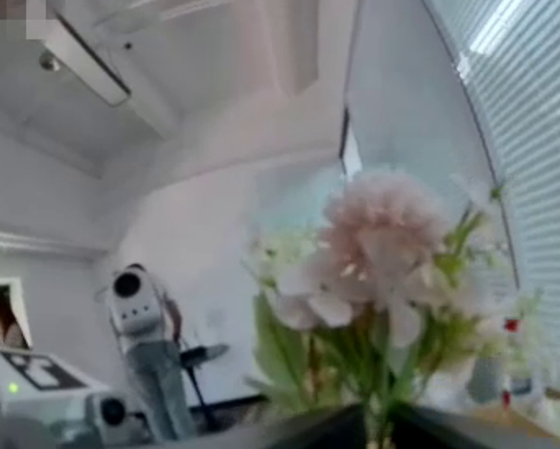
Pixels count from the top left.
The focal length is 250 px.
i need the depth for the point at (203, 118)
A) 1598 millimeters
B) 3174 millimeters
B
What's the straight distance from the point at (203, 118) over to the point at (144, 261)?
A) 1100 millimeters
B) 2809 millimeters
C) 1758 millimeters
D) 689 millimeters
C
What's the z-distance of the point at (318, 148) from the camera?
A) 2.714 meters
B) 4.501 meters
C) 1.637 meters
A
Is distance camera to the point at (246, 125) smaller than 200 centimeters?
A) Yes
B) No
B
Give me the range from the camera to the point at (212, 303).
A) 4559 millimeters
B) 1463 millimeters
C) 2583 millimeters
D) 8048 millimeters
C
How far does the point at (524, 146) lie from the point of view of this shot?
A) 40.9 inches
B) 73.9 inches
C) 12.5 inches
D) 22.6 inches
C
